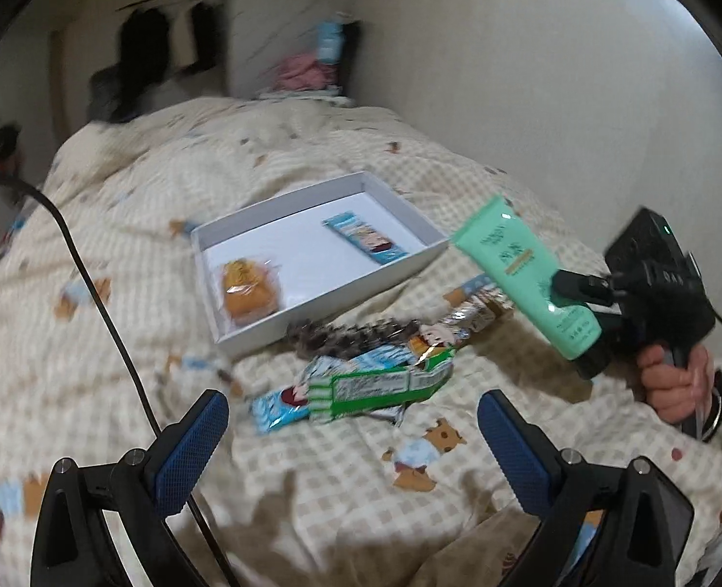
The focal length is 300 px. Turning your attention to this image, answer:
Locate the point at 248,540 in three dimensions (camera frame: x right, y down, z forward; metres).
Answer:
(-0.055, 0.121, 0.101)

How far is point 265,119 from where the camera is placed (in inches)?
28.10

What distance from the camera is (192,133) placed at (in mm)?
668

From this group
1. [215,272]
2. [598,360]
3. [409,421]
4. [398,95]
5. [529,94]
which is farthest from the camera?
[398,95]

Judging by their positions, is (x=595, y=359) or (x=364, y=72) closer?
(x=595, y=359)

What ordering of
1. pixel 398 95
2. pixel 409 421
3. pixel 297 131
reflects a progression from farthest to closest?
pixel 398 95, pixel 297 131, pixel 409 421

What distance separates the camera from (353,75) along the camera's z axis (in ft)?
4.564

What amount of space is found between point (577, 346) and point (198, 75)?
2754 millimetres

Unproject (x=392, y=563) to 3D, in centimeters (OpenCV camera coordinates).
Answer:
(1.8, 14.2, 10.9)

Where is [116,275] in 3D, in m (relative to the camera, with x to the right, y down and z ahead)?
(-0.265, -0.024, 0.244)

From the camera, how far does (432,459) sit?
0.611ft

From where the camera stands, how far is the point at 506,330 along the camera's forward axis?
26.5cm

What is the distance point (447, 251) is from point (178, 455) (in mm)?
319

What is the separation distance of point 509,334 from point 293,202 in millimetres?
328

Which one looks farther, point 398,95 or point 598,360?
point 398,95

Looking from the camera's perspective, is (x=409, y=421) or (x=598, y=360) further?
(x=409, y=421)

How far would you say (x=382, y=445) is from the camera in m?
0.197

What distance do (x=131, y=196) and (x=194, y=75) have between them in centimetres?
226.6

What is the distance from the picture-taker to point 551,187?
0.621m

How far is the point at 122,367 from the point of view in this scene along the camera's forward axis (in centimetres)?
17.1

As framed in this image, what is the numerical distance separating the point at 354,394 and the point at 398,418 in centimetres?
4.7

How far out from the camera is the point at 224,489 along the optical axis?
0.129 meters

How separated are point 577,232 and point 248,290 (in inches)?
28.77
